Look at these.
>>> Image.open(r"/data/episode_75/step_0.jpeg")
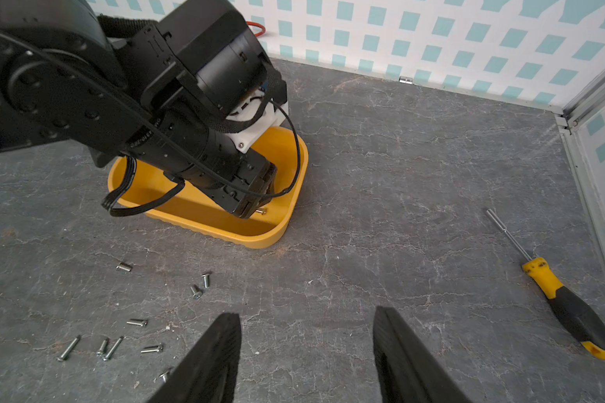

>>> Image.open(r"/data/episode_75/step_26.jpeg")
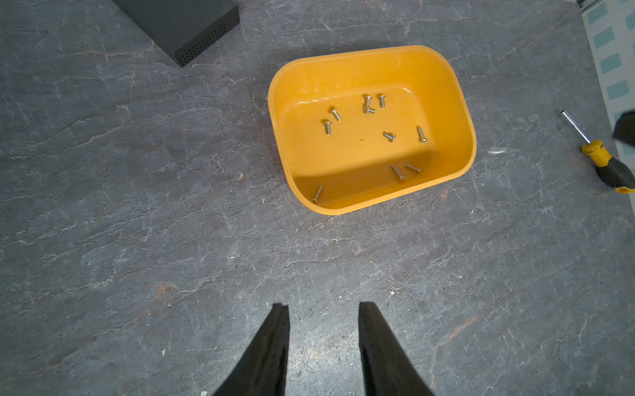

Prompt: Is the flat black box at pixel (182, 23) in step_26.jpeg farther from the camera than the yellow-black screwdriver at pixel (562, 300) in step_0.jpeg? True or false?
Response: false

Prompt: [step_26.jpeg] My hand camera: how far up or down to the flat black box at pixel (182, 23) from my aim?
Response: up: 5.4 in

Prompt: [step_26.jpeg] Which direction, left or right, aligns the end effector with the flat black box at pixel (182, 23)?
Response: left

